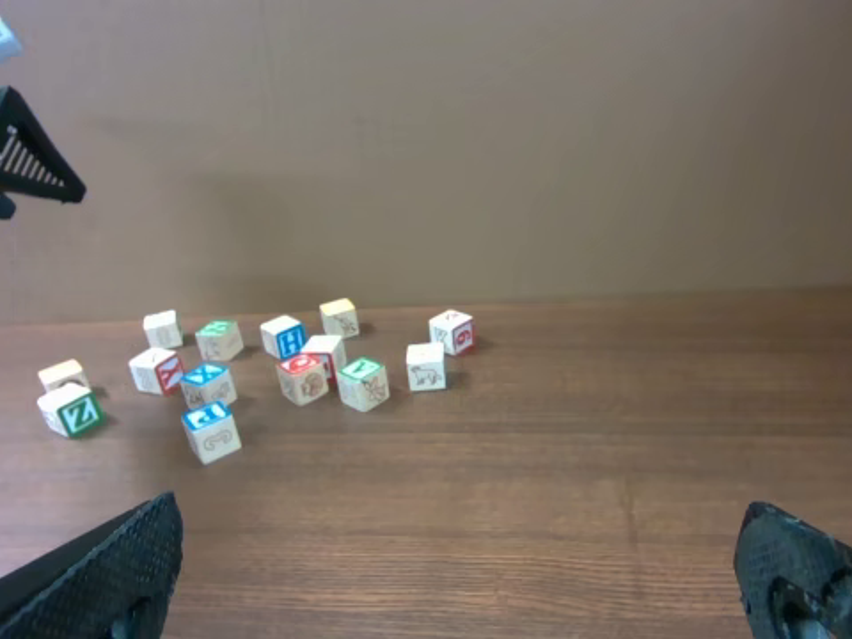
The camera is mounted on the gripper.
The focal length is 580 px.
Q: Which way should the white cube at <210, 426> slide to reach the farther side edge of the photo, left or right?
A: Right.
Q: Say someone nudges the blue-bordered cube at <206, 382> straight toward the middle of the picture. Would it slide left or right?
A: Right.
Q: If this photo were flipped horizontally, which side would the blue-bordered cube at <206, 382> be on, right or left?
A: Right.
